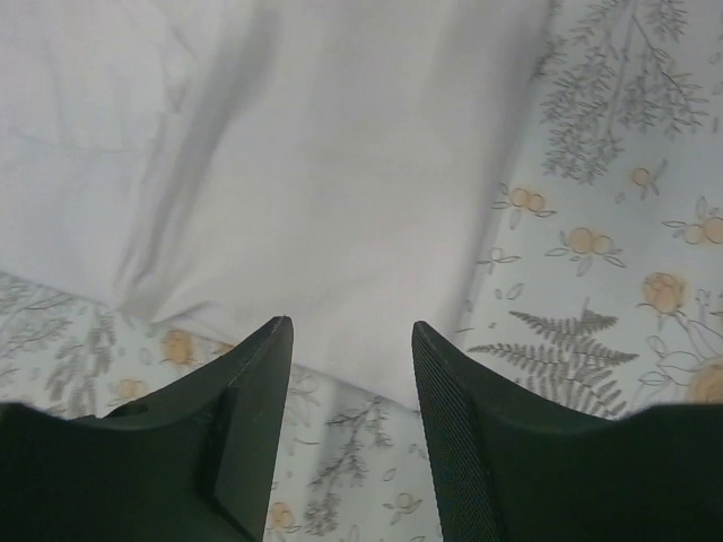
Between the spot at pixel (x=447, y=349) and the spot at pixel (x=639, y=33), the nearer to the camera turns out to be the spot at pixel (x=447, y=349).
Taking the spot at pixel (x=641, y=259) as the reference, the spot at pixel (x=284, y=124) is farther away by 3.8 cm.
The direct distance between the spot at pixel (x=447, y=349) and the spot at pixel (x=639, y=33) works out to 21.9 cm.
